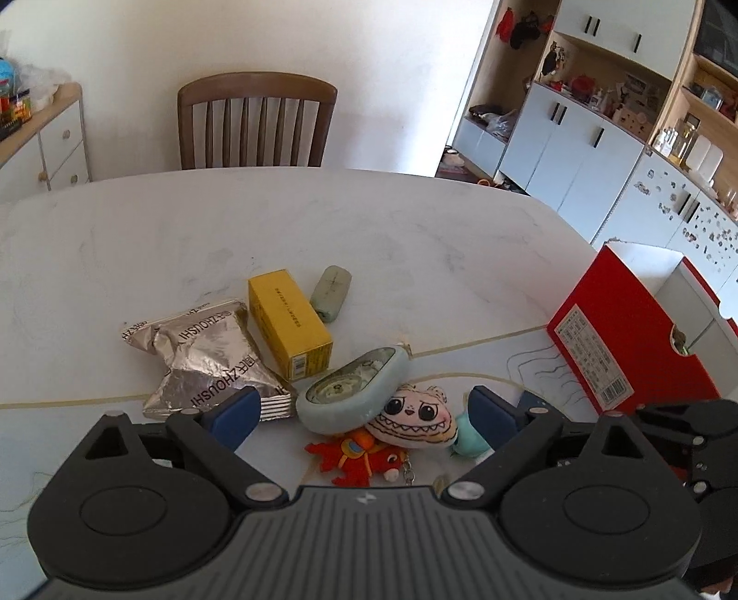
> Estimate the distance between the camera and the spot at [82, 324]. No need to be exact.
Roughly 198 mm from the viewpoint.
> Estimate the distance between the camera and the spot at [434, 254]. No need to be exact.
Roughly 352 mm from the viewpoint.
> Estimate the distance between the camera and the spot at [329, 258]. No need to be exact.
Roughly 310 mm from the viewpoint.
